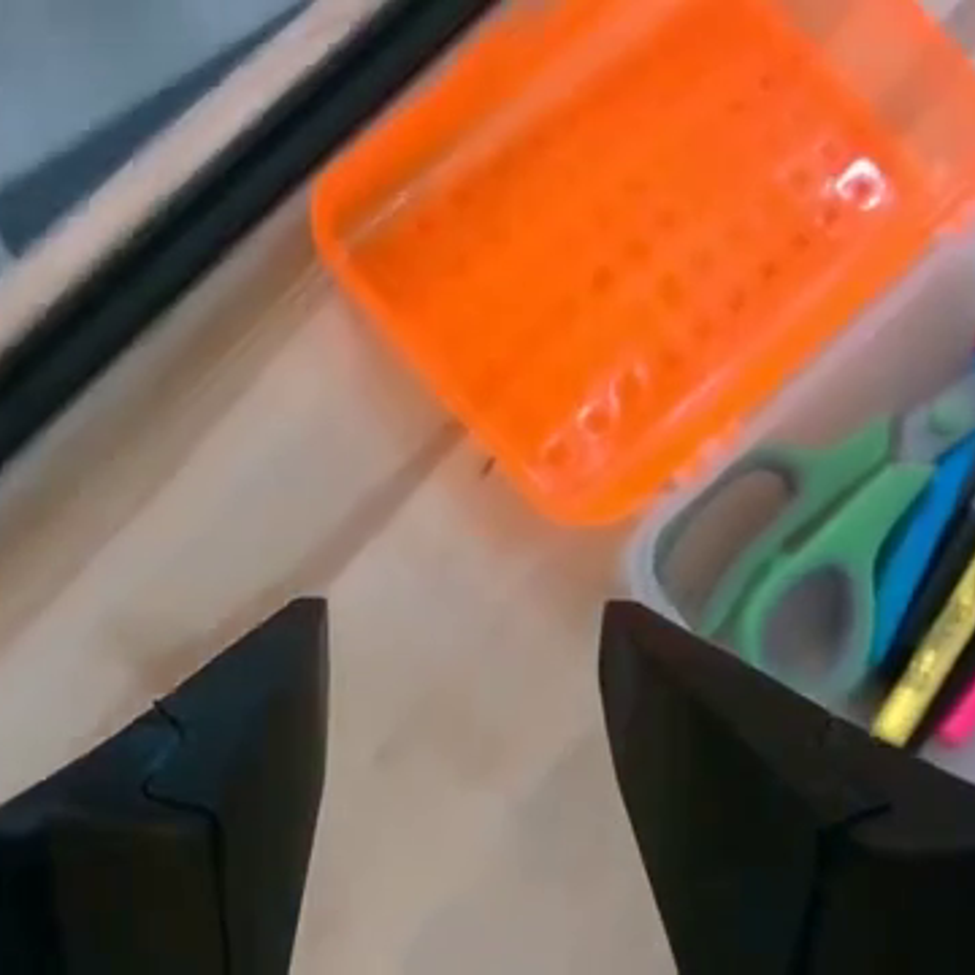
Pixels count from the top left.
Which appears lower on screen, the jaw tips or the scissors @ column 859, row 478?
the jaw tips
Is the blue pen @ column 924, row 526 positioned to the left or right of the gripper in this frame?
right
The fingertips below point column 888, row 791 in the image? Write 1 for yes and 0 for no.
0
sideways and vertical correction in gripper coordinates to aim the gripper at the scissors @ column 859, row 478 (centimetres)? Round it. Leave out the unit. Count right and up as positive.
[+13, -3]
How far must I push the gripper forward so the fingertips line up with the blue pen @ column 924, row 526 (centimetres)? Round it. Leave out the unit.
16
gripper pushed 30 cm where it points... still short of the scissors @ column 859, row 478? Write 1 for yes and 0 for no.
0
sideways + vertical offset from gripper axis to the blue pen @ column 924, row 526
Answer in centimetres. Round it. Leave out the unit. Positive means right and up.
[+15, -5]
